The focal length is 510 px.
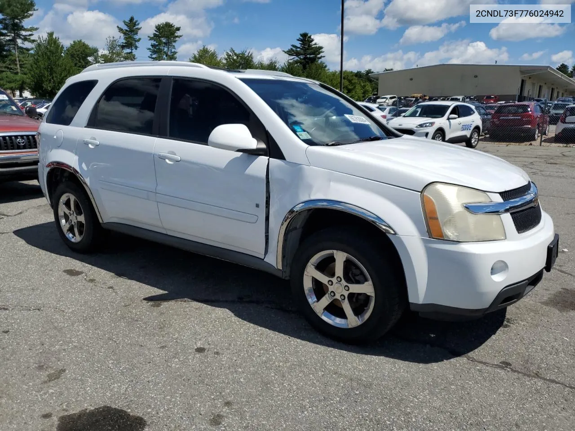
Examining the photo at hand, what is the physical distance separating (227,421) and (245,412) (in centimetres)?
12

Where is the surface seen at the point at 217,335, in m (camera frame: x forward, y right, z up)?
(3.50, -0.48, -0.83)

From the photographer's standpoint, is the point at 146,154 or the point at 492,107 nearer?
the point at 146,154

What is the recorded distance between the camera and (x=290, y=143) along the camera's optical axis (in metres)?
3.46

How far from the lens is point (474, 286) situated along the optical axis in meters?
2.87

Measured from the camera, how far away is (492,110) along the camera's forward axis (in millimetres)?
29688

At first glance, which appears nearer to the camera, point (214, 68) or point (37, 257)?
point (214, 68)

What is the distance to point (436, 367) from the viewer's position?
3.12 m

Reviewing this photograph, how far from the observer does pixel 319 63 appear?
161 feet

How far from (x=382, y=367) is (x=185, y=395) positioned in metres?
1.18

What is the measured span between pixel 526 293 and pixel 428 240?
32.2 inches

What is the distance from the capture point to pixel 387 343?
3.39 m

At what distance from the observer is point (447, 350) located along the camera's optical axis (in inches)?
131

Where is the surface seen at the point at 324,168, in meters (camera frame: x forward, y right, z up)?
(3.29, 0.24, 0.31)

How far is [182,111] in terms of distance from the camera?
4109mm

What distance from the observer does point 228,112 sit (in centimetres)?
384

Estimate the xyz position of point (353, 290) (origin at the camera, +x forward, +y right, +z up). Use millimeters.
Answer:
(3205, 414, -471)

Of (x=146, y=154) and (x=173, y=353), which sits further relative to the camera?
(x=146, y=154)

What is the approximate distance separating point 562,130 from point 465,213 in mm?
18692

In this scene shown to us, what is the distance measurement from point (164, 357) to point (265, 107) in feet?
5.99

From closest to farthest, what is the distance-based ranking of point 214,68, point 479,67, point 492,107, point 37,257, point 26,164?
point 214,68 → point 37,257 → point 26,164 → point 492,107 → point 479,67

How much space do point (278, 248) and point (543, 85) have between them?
87678 millimetres

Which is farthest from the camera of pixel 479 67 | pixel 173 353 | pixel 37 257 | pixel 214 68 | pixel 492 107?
pixel 479 67
